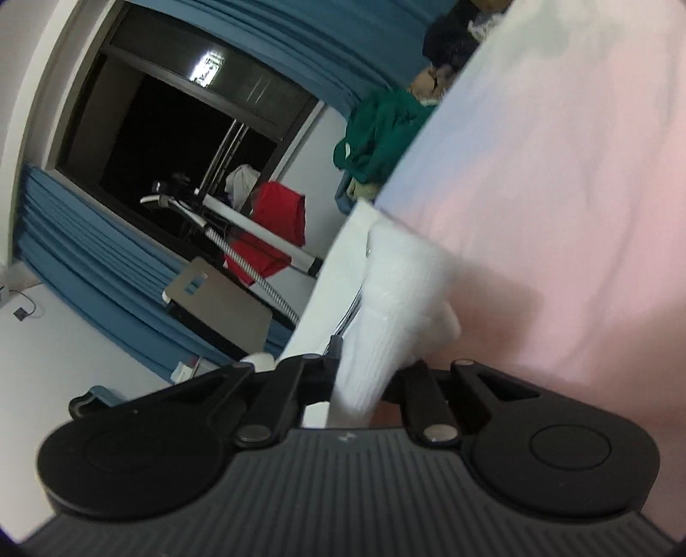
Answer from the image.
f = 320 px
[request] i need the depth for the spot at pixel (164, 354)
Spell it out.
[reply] Six feet.
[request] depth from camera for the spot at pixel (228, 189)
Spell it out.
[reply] Seven feet.
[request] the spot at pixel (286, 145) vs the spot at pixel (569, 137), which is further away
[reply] The spot at pixel (286, 145).
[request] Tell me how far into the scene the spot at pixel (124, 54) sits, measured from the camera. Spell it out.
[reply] Four feet.
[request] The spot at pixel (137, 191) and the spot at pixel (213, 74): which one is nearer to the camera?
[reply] The spot at pixel (213, 74).
